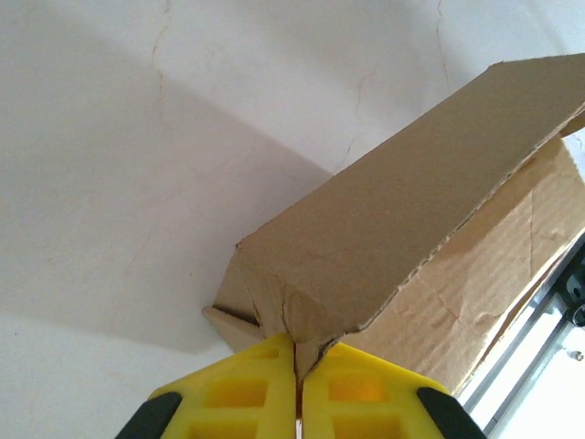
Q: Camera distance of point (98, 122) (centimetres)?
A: 23.8
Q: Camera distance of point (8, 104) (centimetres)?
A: 22.2
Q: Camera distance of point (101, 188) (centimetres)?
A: 23.3
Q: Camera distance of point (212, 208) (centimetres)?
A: 25.5
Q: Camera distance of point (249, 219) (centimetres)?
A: 26.3
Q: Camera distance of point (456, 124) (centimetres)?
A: 12.8
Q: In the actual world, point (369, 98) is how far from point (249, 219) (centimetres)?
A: 15.4
